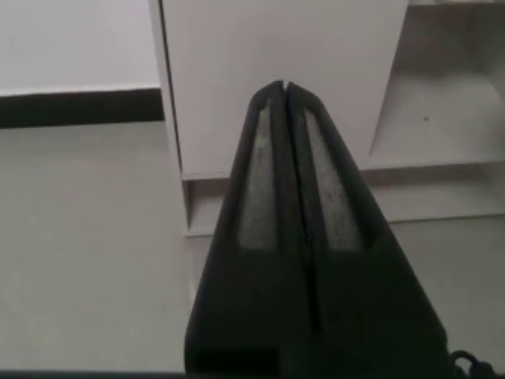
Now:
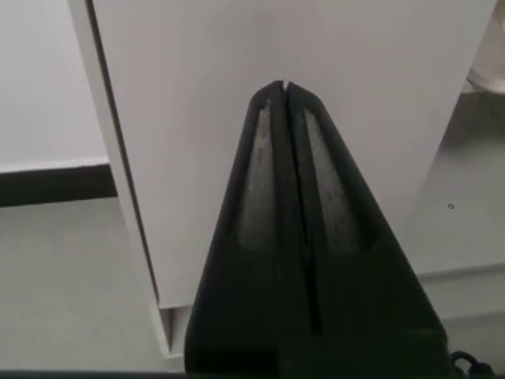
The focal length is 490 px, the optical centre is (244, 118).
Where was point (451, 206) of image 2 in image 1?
[426, 117]
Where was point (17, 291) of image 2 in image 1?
[64, 186]
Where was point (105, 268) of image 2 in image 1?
[137, 172]
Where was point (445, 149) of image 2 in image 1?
[425, 76]
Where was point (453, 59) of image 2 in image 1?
out of view
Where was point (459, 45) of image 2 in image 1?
out of view
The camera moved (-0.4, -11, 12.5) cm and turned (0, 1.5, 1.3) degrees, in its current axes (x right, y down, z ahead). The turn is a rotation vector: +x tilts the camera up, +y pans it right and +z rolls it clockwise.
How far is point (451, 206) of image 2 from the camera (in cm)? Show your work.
In image 1: (426, 117)
Lens distortion: small
Without the rotation = (426, 117) rotated by (0, -1.5, -1.3) degrees = (411, 113)
Disparity in y = 113 - 206 = -93 px
Pixels from centre = 113 - 118 = -5 px
Depth = (focal length · move down - pixels from centre · move ahead) / disparity = (490 · (-11) - (-5) · 12.5) / (-93) = (-5390 - (-62.5)) / (-93) = -5327.5 / (-93) = 57.3 cm
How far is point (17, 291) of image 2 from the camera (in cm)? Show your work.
In image 1: (64, 186)
Lens distortion: small
Without the rotation = (64, 186) rotated by (0, -1.5, -1.3) degrees = (51, 191)
Disparity in y = 191 - 291 = -100 px
Pixels from centre = 191 - 118 = 73 px
Depth = (focal length · move down - pixels from centre · move ahead) / disparity = (490 · (-11) - 73 · 12.5) / (-100) = (-5390 - 912.5) / (-100) = -6302.5 / (-100) = 63.0 cm
